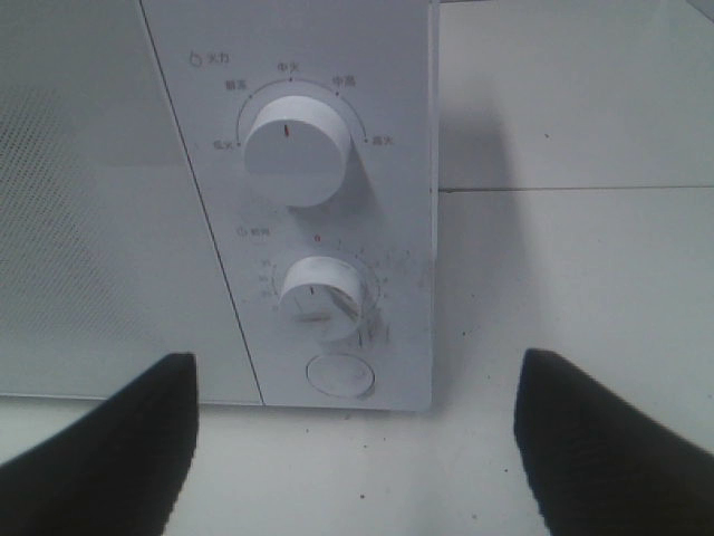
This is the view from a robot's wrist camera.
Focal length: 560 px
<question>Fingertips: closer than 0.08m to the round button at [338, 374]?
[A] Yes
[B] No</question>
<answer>B</answer>
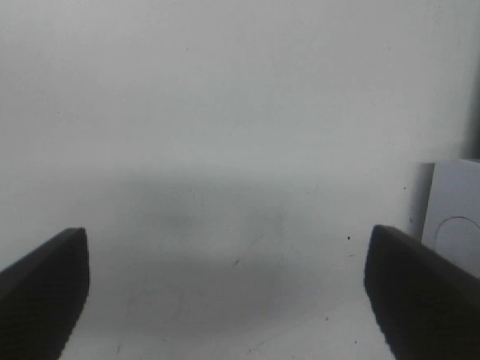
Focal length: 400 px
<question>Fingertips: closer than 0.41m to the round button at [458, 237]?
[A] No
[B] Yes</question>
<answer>B</answer>
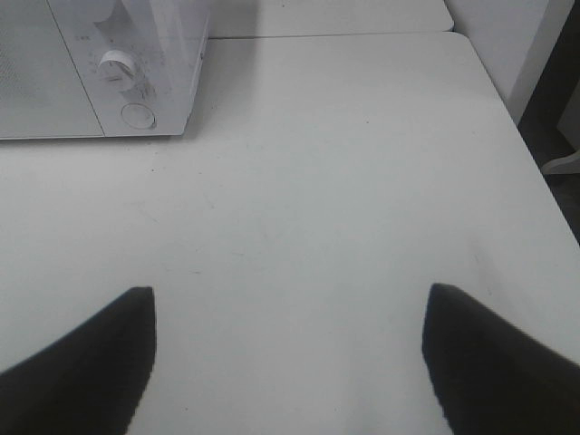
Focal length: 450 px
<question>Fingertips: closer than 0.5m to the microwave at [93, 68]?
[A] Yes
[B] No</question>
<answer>A</answer>
